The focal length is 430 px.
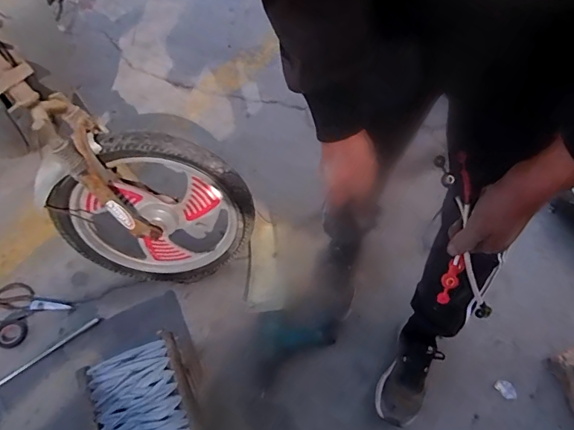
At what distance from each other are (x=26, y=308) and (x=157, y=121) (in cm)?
65.1

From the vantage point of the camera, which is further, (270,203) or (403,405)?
(270,203)

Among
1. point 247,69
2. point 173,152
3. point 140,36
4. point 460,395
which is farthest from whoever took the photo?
point 140,36

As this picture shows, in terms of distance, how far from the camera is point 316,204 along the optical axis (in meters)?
1.281

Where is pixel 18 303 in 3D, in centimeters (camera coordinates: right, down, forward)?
(-67.8, 22.9, 117.4)

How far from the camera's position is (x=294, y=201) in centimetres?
129.6

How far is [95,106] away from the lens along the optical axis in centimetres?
146.5

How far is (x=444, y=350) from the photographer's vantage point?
1.094 metres

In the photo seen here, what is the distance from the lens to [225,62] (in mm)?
1550

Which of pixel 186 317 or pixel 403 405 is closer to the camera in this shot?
pixel 403 405

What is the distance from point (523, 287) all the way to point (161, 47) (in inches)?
56.90

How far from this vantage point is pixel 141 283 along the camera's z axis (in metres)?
1.185

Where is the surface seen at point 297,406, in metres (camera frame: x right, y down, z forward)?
(0.027, 0.457, 1.020)

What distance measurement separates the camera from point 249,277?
116.1cm

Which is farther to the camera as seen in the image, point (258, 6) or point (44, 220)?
point (258, 6)

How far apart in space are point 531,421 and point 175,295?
0.930 metres

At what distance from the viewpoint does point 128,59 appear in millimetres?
1606

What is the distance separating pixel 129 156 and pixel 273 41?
846 millimetres

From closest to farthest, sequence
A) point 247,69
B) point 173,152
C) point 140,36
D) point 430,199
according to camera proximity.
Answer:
point 173,152 → point 430,199 → point 247,69 → point 140,36

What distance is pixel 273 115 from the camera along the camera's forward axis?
1454mm

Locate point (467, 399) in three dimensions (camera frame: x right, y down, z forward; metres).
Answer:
(0.442, 0.452, 1.011)

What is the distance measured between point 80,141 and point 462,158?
72.3 centimetres

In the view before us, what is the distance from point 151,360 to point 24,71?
60.2 cm
